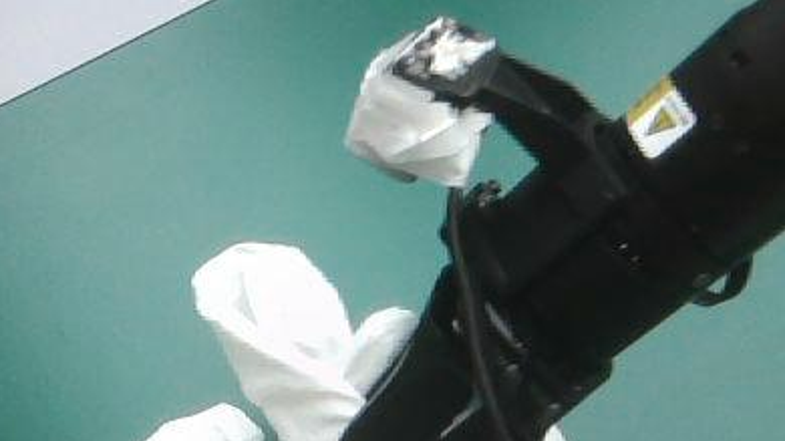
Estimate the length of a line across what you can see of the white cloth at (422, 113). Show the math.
Actual size ≈ 3.8 cm
Opposite edges: (361, 87), (480, 137)
Size in the image = √((480 - 361)² + (137 - 87)²) = 129 px
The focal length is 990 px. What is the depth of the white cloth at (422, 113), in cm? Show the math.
Depth = focal length · actual size / size in the image = 990 · 3.8 / 129 = 29.2 cm
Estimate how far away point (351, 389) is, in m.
0.373
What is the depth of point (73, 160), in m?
0.609
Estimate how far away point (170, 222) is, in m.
0.579
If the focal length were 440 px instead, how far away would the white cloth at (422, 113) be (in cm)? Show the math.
Depth = focal length · actual size / size in the image = 440 · 3.8 / 129 = 13.0 cm
